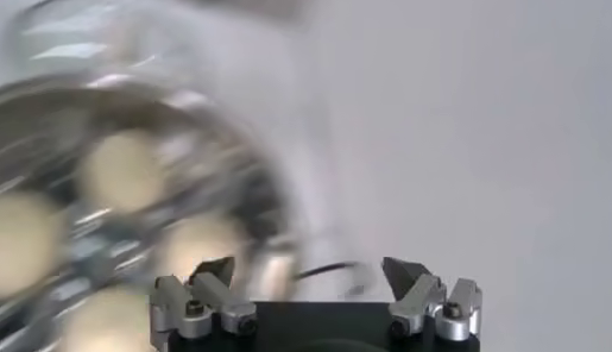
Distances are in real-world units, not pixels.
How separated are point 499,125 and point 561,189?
10.1cm

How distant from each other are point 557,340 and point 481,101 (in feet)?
0.858

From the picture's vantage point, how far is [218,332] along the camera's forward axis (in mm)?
145

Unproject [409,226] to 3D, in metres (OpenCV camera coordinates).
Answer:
(0.145, 0.071, 0.560)

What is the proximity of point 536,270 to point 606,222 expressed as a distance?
81mm

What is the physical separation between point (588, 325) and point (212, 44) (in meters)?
0.580

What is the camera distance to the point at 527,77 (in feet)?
1.369

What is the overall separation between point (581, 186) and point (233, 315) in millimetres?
349

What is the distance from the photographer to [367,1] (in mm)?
694

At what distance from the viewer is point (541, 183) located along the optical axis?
1.292 ft

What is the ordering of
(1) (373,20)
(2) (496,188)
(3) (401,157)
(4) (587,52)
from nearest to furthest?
1. (4) (587,52)
2. (2) (496,188)
3. (3) (401,157)
4. (1) (373,20)

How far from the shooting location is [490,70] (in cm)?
46.4

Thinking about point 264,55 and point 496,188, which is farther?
point 264,55

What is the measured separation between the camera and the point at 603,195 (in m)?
0.340

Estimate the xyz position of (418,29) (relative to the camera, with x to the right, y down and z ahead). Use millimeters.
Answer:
(168, -219, 591)

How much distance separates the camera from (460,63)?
0.510 meters

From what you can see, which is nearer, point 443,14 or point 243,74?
point 443,14

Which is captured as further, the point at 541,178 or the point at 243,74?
the point at 243,74

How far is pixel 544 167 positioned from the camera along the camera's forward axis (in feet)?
1.284

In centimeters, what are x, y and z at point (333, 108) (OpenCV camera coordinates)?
(4.4, -11.0, 65.1)

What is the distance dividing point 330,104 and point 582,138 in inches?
14.55

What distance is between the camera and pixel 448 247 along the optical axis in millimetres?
499

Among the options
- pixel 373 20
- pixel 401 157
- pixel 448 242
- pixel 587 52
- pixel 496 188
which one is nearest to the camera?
pixel 587 52
